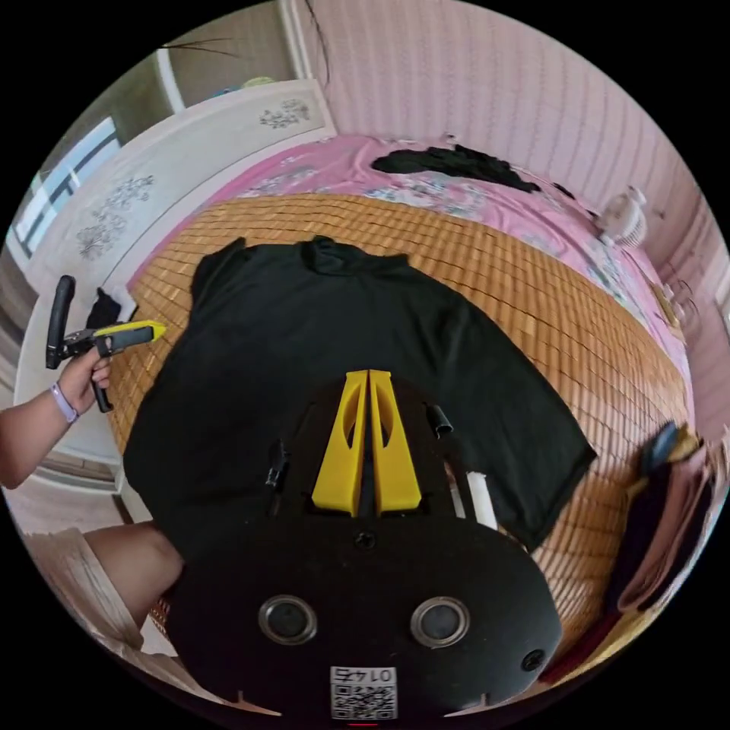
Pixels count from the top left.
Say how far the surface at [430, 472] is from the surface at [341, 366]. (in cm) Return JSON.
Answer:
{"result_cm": 23.4}
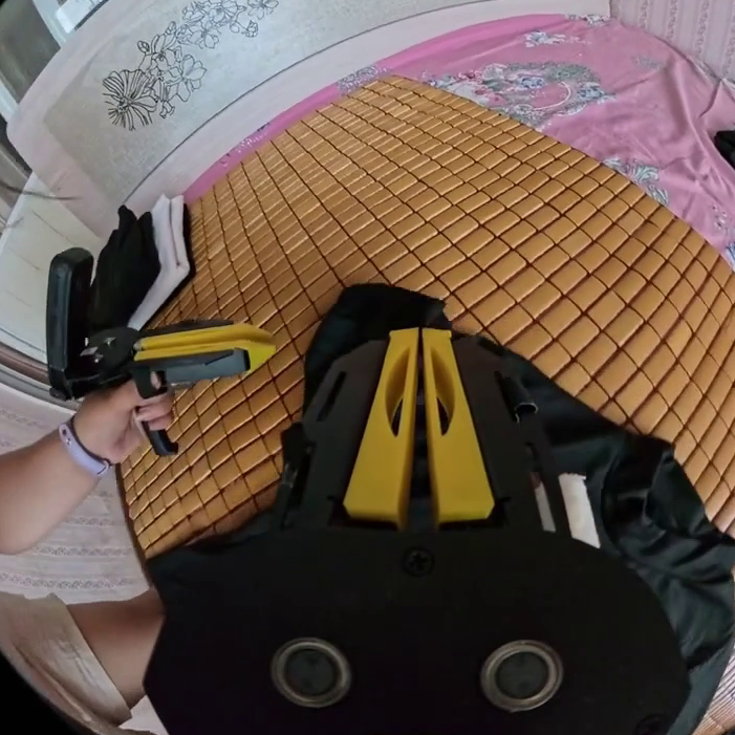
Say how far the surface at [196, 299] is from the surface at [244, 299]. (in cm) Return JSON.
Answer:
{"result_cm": 11.8}
